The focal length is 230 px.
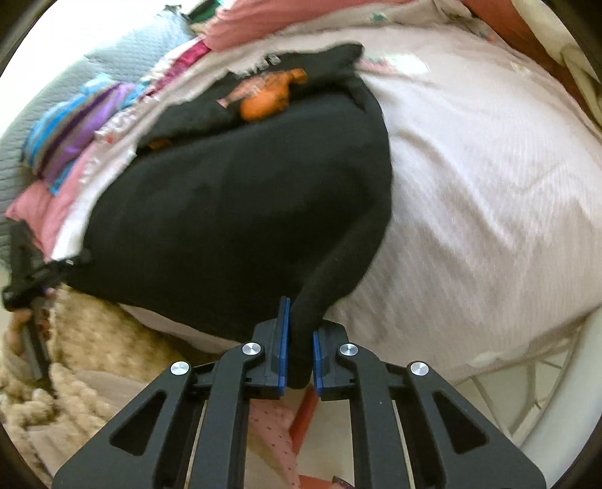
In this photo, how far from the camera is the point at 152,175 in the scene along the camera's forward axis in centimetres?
24.0

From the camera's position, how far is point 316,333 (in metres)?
0.09

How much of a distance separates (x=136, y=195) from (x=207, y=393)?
0.888ft

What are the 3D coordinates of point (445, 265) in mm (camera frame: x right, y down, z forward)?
(79, 10, 106)

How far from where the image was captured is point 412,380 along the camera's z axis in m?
0.06

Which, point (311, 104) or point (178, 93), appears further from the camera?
point (178, 93)

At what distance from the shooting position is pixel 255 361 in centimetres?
7.3

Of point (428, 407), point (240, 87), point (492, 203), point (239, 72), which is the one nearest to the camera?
point (428, 407)

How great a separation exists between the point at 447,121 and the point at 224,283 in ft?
0.70

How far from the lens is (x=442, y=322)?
4.06 inches

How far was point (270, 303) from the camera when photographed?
0.15 m

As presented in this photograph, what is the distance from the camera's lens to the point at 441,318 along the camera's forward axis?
103mm

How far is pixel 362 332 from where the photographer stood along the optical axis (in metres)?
0.12

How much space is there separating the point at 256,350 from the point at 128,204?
27.1 cm

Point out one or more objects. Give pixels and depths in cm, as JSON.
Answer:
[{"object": "black garment", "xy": [233, 210], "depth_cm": 15.8}, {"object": "quilted pale bedspread", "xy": [470, 180], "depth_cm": 11.0}]

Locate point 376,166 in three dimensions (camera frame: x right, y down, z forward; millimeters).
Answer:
(47, -49, 129)

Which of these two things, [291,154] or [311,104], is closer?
[291,154]

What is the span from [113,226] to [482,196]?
371 millimetres
